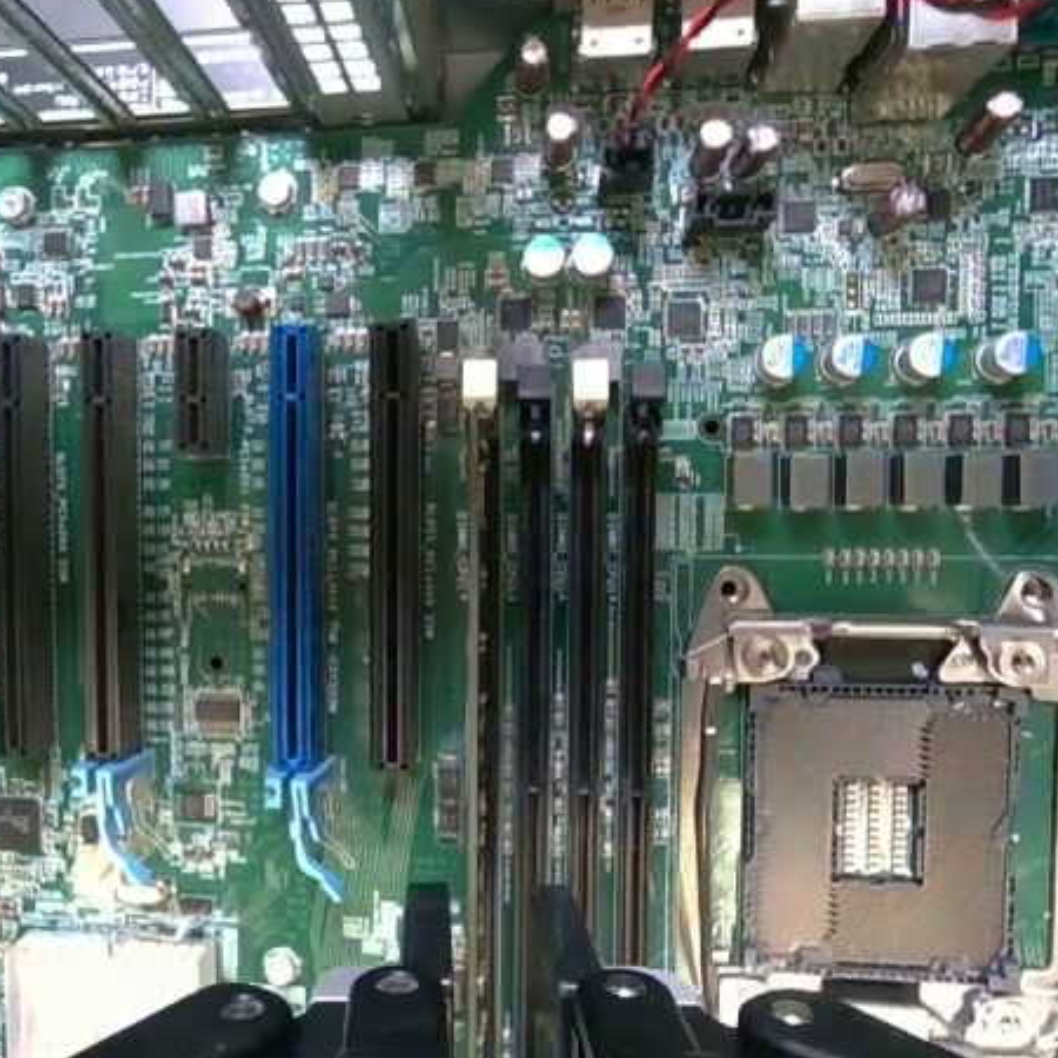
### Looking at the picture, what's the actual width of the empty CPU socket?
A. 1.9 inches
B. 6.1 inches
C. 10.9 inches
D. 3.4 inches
A.

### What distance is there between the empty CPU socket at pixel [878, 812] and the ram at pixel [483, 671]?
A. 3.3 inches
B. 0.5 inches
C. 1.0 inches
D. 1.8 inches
A.

